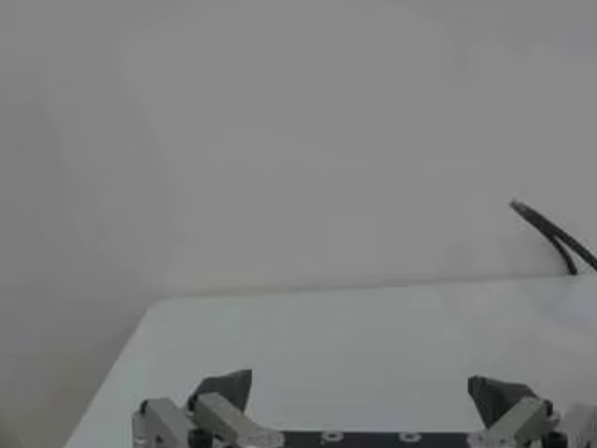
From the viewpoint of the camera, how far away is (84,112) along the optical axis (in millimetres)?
513

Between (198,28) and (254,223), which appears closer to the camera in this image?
(198,28)

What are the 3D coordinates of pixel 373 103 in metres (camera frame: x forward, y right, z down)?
(0.510, 0.071, -0.112)

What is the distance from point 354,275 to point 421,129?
164mm

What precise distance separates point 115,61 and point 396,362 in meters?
0.361

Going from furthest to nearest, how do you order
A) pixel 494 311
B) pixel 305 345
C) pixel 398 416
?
1. pixel 494 311
2. pixel 305 345
3. pixel 398 416

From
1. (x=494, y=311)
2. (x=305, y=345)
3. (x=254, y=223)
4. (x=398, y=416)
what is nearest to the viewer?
(x=398, y=416)

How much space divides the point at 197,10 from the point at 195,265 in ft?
0.791

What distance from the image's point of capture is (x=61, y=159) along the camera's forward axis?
526mm

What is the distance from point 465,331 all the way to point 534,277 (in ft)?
0.483

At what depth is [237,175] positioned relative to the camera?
53.3 cm

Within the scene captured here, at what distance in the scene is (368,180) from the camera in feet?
1.753

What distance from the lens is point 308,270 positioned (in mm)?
563

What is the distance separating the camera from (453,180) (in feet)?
1.751

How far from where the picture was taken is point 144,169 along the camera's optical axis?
1.741 feet

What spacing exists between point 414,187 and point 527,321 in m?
0.168

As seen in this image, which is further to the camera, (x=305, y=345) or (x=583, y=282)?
(x=583, y=282)

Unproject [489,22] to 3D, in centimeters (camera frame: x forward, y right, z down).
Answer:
(47.7, 17.1, -17.9)

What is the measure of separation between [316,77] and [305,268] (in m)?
0.191

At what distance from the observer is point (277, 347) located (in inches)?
18.27

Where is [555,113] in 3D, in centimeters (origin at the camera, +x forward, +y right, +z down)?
(50.5, 24.6, -10.6)

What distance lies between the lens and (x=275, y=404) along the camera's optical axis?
38.3 centimetres

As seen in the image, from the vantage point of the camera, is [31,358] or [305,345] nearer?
[305,345]
